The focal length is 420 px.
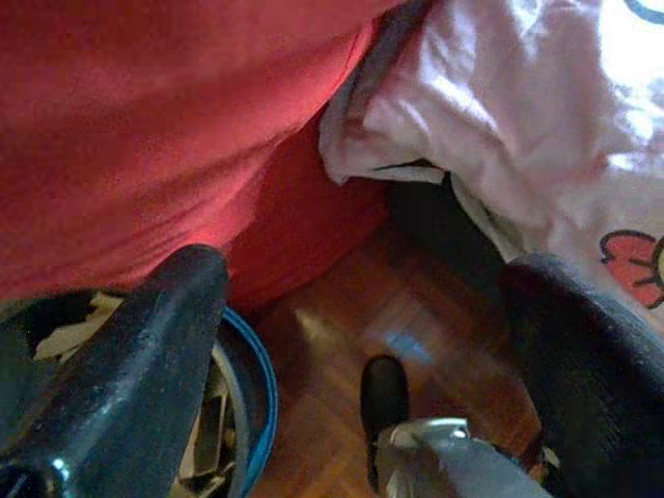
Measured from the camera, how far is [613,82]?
0.780 ft

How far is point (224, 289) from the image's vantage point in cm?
10.0

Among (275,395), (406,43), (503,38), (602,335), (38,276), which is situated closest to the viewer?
(602,335)

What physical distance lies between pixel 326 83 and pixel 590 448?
241mm

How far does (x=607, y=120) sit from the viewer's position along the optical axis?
0.244 meters

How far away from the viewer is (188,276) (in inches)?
3.22

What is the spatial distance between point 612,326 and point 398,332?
24.19 inches

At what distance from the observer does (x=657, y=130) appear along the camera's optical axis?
0.237 m

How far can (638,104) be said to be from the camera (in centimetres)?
23.7

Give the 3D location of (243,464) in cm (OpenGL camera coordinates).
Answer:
(-8.2, -20.1, -38.7)

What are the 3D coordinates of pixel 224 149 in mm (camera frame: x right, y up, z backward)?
(-58, 53, -227)

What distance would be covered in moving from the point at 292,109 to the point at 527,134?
15.3 cm

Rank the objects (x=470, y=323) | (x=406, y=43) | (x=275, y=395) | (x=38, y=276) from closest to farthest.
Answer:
1. (x=38, y=276)
2. (x=406, y=43)
3. (x=275, y=395)
4. (x=470, y=323)

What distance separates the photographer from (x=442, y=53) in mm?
275

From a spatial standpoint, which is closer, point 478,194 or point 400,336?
point 478,194

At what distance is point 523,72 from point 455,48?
46 mm

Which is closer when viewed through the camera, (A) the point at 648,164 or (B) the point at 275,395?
(A) the point at 648,164

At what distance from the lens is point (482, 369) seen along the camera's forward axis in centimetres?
64.9

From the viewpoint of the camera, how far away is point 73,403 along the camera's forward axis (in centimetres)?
5.5

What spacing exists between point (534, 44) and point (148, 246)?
0.274 m

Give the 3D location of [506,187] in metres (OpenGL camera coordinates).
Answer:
(0.126, 0.044, -0.300)

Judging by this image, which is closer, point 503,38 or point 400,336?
point 503,38
